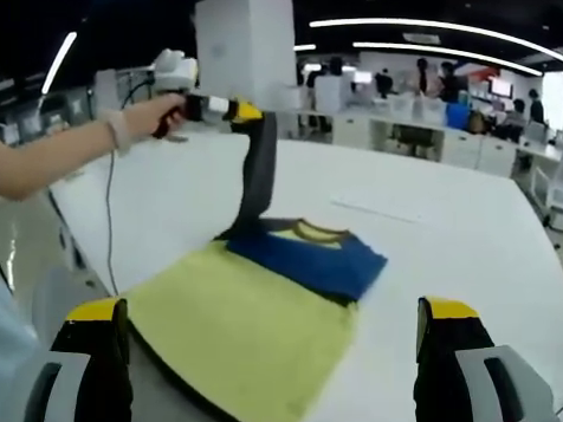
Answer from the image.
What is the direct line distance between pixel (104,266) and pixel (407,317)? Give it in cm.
About 61.2 centimeters.
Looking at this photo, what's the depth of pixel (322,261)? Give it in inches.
About 18.8 inches.
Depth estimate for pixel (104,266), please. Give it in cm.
About 45.8 centimeters.
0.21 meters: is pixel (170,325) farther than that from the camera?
Yes.
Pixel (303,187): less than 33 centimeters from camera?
No.
